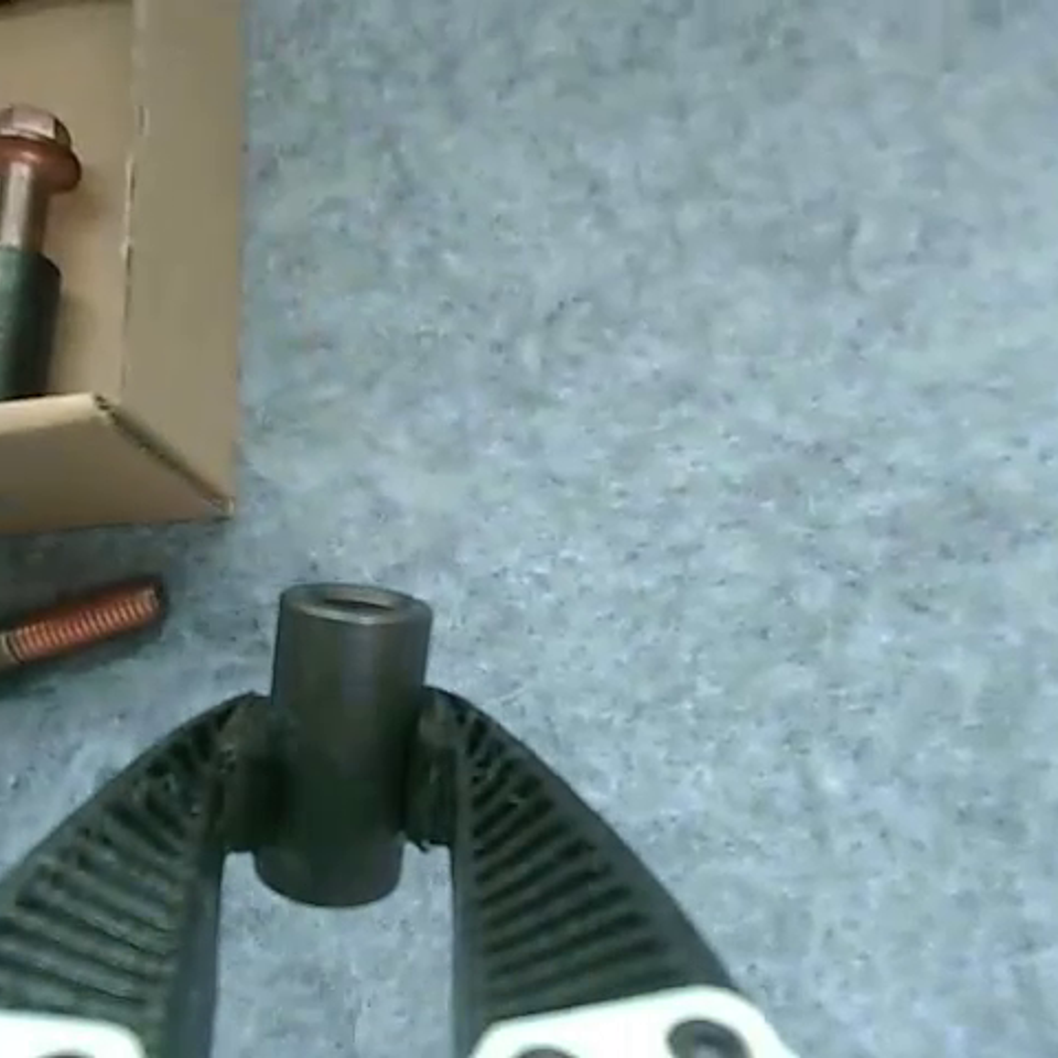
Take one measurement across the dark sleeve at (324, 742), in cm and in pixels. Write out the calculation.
Actual span ≈ 1.6 cm
Edge pixels: (274, 736), (412, 755)
Span in pixels = sqrt((412 - 274)^2 + (755 - 736)^2) = 139 px
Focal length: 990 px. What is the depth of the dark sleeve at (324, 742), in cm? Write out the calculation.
Distance from the camera = focal length * actual span / span in pixels = 990 * 1.6 / 139 = 11.4 cm
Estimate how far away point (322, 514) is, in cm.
18.7
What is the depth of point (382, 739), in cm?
11.4
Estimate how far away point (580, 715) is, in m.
0.168
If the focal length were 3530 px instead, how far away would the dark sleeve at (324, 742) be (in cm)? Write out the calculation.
Distance from the camera = focal length * actual span / span in pixels = 3530 * 1.6 / 139 = 40.6 cm
